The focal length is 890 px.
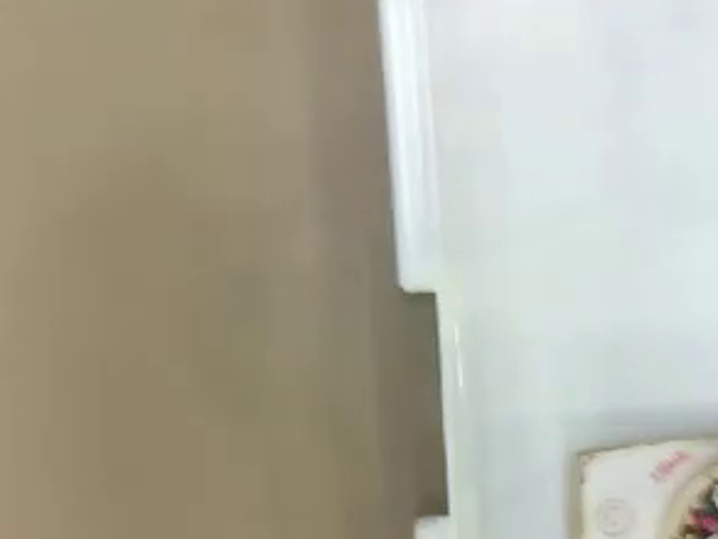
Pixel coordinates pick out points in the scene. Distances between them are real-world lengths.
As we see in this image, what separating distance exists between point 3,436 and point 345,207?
0.656 feet

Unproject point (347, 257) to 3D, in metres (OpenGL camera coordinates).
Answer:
(-0.005, 0.006, -0.400)

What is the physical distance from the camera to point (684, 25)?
1.245ft

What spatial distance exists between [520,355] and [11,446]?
24.8cm

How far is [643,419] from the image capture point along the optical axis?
390mm

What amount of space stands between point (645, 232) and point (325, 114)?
15.1cm

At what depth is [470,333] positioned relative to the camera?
0.393 m

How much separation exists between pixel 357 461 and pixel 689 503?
154mm

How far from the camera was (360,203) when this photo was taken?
39.9 cm

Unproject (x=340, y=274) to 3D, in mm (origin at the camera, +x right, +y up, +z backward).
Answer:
(-8, -2, -400)

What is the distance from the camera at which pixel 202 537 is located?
1.341 feet

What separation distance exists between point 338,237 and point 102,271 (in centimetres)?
11.1

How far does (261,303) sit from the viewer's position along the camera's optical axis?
0.403 m

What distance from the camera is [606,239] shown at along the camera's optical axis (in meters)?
0.388

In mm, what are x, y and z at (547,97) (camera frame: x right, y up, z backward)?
(82, 77, -386)

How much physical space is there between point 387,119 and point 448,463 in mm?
154

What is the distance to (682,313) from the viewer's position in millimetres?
387

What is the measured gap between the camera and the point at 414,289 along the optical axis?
1.220ft
